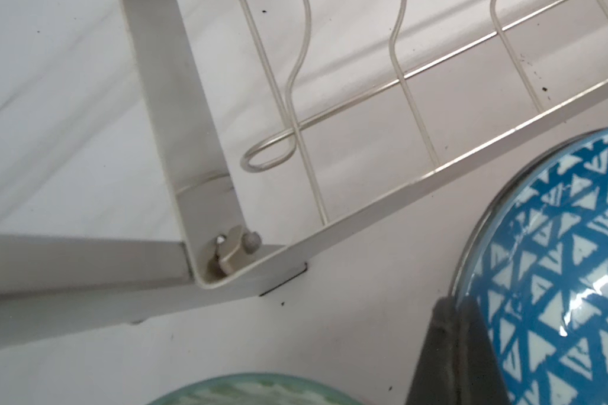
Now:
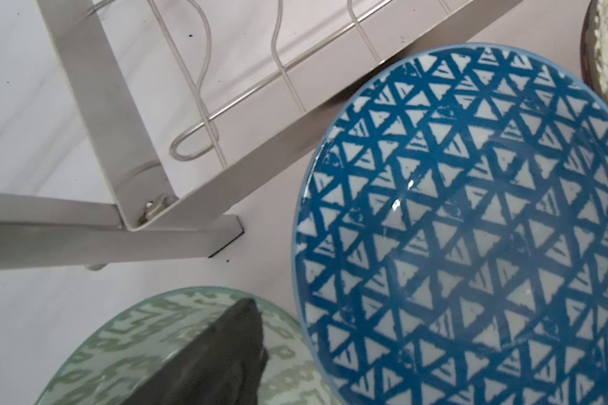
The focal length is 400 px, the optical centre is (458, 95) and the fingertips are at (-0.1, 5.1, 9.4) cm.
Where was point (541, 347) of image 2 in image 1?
out of view
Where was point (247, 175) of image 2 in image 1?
[354, 224]
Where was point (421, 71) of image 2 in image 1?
out of view
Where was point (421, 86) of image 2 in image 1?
out of view
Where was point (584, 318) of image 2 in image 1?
out of view
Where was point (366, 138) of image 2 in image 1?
[555, 207]
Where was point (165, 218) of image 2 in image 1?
[246, 274]
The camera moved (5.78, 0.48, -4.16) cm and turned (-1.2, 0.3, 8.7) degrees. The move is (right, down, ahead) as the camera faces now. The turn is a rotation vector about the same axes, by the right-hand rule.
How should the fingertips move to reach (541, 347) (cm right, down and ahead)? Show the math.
Match in image 1: out of view, so can't triangulate
Depth ~ 14.0 cm
Right of the camera ~ 2.9 cm
Down from the camera ~ 8.3 cm
From the fingertips = (right, down, depth) - fingertips = (2.9, 8.3, 14.0) - (-0.1, 5.1, 9.4) = (3.0, 3.2, 4.6) cm
Would the fingertips close on that exact spot? no
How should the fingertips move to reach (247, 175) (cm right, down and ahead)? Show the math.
Match in image 1: (354, 224)
Lens distortion: small
Corrected for the turn = (354, 224) rotated by (1.2, -0.3, -8.7) degrees = (372, 229)
Disparity in x = 372 - 247 = 125 px
Pixels from centre = 372 - 458 = -86 px
Depth = (focal length * move right - pixels from centre * move ahead) / disparity = (400 * 5.78 - (-86) * (-4.16)) / 125 = (2312 - 357.76) / 125 = 1954.24 / 125 = 15.6 cm
Right of the camera ~ -8.2 cm
Down from the camera ~ 2.9 cm
From the fingertips = (right, down, depth) - fingertips = (-8.2, 2.9, 15.6) - (-0.1, 5.1, 9.4) = (-8.1, -2.2, 6.2) cm
Would the fingertips close on that exact spot? no
